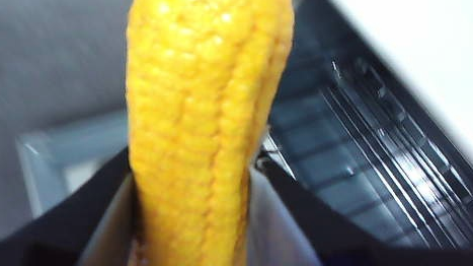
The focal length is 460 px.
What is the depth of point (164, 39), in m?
0.094
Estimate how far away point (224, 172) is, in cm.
10.3
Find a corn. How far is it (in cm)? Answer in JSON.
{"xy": [211, 25], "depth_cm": 9.2}
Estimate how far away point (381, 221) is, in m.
0.361
